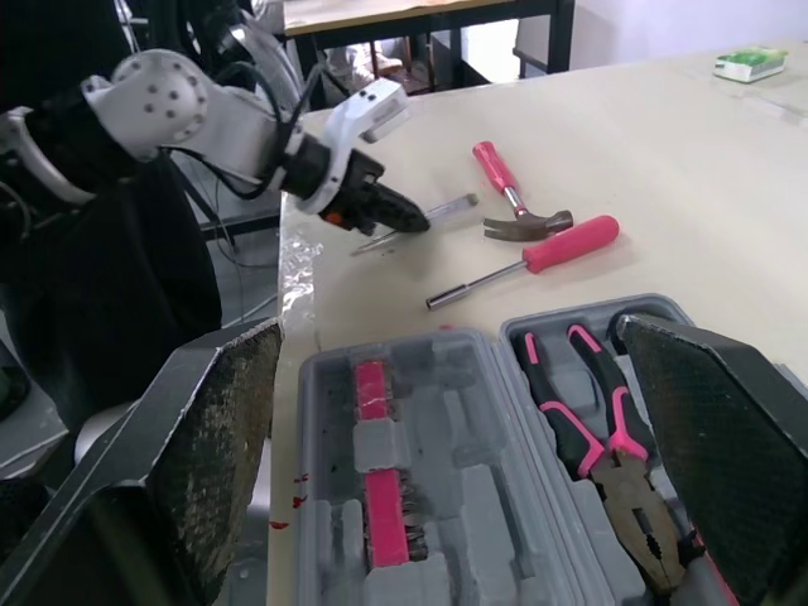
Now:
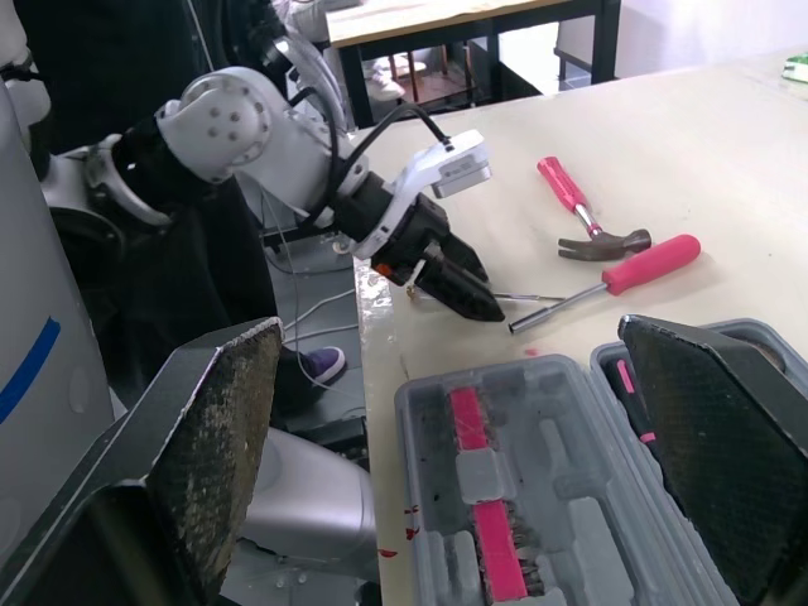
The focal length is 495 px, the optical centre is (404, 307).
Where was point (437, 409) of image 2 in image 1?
[344, 382]
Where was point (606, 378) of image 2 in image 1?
[513, 350]
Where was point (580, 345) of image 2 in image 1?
[492, 319]
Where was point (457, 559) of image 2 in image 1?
[345, 528]
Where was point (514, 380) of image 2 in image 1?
[423, 353]
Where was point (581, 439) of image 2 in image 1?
[481, 409]
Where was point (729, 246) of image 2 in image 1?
[648, 228]
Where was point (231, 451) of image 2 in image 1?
on the gripper
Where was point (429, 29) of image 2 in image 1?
[387, 20]
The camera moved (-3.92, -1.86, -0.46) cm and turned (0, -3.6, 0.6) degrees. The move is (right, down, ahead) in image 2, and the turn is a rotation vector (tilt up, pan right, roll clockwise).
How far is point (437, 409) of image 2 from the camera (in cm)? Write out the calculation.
In image 1: (344, 382)
Lens distortion: small
Corrected for the turn = (344, 382) rotated by (0, 3.6, -0.6) degrees = (376, 382)
Shift in x = 376 - 437 = -61 px
Pixels from centre = 376 - 404 = -28 px
Depth = (focal length * move right - pixels from centre * move ahead) / shift = (495 * (-3.92) - (-28) * (-0.46)) / (-61) = (-1940.4 - 12.88) / (-61) = -1953.28 / (-61) = 32.0 cm
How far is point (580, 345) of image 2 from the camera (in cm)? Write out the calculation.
In image 1: (492, 319)
Lens distortion: small
Corrected for the turn = (492, 319) rotated by (0, 3.6, -0.6) degrees = (525, 318)
Shift in x = 525 - 580 = -55 px
Pixels from centre = 525 - 404 = 121 px
Depth = (focal length * move right - pixels from centre * move ahead) / shift = (495 * (-3.92) - 121 * (-0.46)) / (-55) = (-1940.4 - (-55.66)) / (-55) = -1884.74 / (-55) = 34.3 cm
